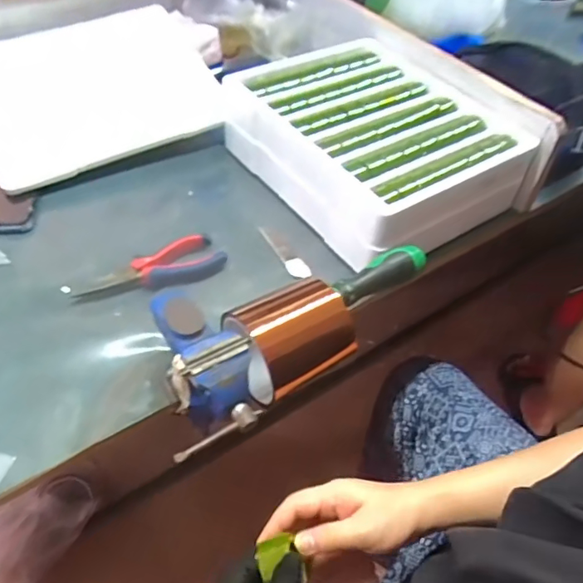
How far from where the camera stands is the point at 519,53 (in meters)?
0.75

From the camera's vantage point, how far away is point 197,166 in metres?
0.69

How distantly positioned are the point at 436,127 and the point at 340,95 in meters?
0.13

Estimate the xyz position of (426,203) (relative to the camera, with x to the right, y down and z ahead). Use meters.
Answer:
(0.136, -0.089, 0.515)

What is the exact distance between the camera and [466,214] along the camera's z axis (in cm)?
58.8

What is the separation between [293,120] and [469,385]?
0.41 metres

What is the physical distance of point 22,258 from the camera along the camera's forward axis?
560mm

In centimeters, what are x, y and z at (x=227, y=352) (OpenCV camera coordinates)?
(-5.0, 4.7, 39.7)

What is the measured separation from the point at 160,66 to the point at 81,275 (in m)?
0.41

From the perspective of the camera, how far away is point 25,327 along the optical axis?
19.81 inches

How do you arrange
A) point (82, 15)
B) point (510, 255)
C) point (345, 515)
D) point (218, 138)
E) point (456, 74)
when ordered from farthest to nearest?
point (510, 255)
point (82, 15)
point (218, 138)
point (456, 74)
point (345, 515)

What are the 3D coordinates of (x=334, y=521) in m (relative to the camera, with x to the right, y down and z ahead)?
(0.037, 0.197, 0.438)

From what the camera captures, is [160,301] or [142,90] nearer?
[160,301]

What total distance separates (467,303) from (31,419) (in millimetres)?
1013

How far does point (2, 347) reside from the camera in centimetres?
48.9

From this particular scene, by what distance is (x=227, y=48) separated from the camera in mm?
931

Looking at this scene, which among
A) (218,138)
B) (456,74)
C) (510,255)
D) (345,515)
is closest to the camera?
(345,515)

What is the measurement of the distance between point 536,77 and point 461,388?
0.51 metres

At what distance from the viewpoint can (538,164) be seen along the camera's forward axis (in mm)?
587

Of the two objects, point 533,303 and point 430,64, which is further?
point 533,303

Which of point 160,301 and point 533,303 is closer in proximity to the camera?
point 160,301

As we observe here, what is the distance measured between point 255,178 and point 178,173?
102mm

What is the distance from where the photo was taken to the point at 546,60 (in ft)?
2.58
